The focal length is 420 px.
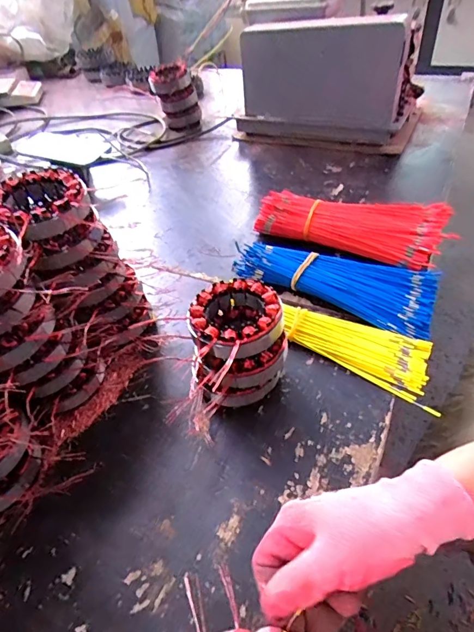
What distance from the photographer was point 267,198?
613mm

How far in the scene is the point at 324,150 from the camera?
2.616 ft

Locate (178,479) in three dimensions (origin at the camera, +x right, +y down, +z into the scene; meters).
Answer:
(-0.052, 0.146, 0.378)

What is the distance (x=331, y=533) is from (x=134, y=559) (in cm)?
17.3

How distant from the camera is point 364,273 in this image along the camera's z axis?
512 mm

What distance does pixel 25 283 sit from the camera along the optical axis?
13.74 inches

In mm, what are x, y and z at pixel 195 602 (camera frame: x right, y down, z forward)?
(-27, 190, 281)

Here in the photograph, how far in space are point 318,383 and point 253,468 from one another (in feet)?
0.36

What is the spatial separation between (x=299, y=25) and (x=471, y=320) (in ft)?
2.87

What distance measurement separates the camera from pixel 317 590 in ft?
0.80

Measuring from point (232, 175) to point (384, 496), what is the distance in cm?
68.3

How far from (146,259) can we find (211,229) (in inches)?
4.45

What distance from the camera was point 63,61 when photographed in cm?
138.8

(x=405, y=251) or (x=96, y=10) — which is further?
(x=96, y=10)

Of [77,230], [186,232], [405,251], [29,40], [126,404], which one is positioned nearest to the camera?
[77,230]

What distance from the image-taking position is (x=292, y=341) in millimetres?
472

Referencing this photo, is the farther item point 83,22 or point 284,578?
point 83,22

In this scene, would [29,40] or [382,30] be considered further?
[29,40]

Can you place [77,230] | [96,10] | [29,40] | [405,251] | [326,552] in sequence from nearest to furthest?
[326,552] → [77,230] → [405,251] → [29,40] → [96,10]

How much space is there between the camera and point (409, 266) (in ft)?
1.73

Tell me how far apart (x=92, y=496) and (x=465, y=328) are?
3.650 feet

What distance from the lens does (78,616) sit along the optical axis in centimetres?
31.1

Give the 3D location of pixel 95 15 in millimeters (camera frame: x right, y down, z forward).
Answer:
(-542, -1147, 1614)
